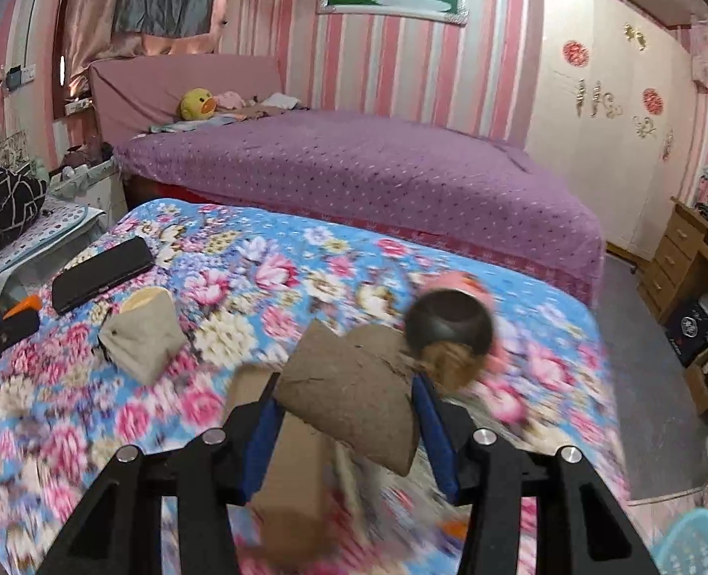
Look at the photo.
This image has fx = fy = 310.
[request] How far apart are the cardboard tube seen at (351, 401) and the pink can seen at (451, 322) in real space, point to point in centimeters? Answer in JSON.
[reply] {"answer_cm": 16.0}
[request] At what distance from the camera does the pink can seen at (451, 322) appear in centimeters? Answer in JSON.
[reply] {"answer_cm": 24.0}
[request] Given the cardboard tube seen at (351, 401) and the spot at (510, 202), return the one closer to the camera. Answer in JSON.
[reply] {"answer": "cardboard tube seen at (351, 401)"}
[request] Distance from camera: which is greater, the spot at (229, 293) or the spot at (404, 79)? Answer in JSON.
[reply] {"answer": "spot at (404, 79)"}
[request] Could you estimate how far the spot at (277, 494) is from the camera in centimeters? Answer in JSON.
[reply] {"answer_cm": 15.6}
